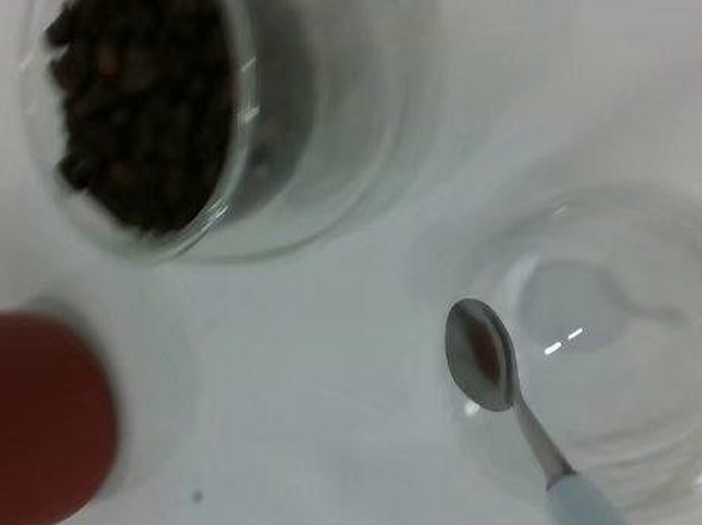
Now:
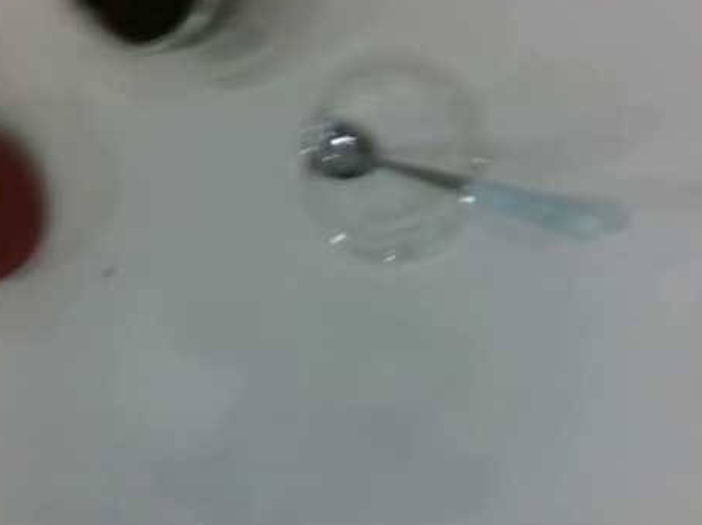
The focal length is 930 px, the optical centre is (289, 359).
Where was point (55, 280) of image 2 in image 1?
[145, 503]
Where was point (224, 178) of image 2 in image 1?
[327, 374]
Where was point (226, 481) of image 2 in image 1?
out of view
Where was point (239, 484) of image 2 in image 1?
out of view
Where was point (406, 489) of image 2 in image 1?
out of view
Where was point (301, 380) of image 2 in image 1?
out of view
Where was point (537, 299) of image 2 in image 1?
out of view
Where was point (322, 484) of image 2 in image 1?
out of view
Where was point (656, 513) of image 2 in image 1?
out of view
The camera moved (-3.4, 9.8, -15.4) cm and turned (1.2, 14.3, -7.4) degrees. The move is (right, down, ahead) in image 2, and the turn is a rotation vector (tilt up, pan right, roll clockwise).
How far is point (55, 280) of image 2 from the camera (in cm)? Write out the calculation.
In image 1: (145, 503)
Lens distortion: small
Without the rotation = (145, 503) rotated by (-1.2, -14.3, 7.4) degrees = (-129, 498)
Parallax in y = 498 − 280 = 218 px
Pixels from centre = 498 − 359 = 139 px
Depth = (focal length × move down − pixels from centre × move ahead) ÷ parallax = (930 × 9.8 − 139 × (-15.4)) ÷ 218 = (9114 − (-2140.6)) ÷ 218 = 11254.6 ÷ 218 = 51.6 cm
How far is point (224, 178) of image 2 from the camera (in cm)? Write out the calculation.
In image 1: (327, 374)
Lens distortion: small
Without the rotation = (327, 374) rotated by (-1.2, -14.3, 7.4) degrees = (89, 384)
Parallax in y = 384 − 178 = 206 px
Pixels from centre = 384 − 359 = 25 px
Depth = (focal length × move down − pixels from centre × move ahead) ÷ parallax = (930 × 9.8 − 25 × (-15.4)) ÷ 206 = (9114 − (-385)) ÷ 206 = 9499 ÷ 206 = 46.1 cm
